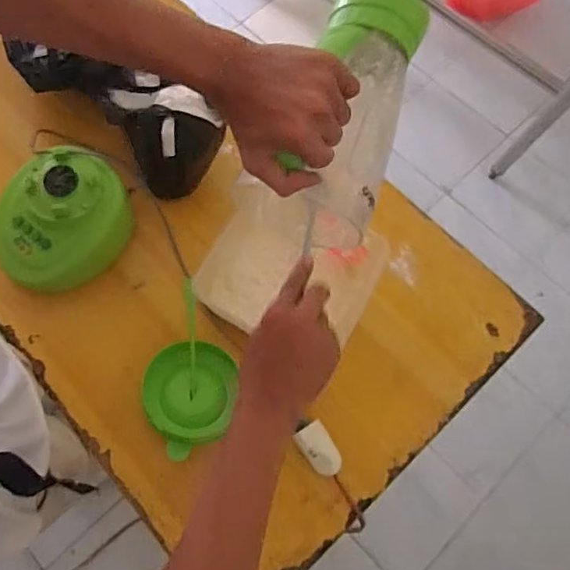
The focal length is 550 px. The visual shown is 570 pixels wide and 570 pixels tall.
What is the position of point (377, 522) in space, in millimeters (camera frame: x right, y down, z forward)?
(205, 571, 1452)

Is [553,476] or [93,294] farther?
[553,476]

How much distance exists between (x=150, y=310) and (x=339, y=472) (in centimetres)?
32.7

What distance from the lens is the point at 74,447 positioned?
2.230 ft

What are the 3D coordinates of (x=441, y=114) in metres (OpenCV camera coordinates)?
(0.457, -0.532, 1.778)

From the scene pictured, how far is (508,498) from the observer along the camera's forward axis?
153.4cm

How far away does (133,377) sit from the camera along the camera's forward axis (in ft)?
2.425

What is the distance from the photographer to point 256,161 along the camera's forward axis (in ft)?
1.475

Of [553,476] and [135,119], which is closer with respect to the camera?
[135,119]

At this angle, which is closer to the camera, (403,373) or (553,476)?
(403,373)

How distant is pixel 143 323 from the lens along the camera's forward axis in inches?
30.26

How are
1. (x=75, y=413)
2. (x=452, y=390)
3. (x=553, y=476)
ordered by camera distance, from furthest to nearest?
(x=553, y=476) > (x=452, y=390) > (x=75, y=413)

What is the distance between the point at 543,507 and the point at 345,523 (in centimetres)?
100.1

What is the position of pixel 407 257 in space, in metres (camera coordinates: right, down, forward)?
(0.166, -0.044, 0.846)

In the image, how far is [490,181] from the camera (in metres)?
1.727

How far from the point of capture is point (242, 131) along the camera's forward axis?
17.00 inches

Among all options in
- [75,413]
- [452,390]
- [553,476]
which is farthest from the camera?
[553,476]

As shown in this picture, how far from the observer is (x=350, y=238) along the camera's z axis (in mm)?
569

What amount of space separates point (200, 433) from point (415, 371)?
30.2 centimetres

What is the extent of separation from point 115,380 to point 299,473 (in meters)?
0.267

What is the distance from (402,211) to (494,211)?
0.956 m

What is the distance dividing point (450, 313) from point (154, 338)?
0.414m

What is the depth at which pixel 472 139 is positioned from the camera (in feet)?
5.742
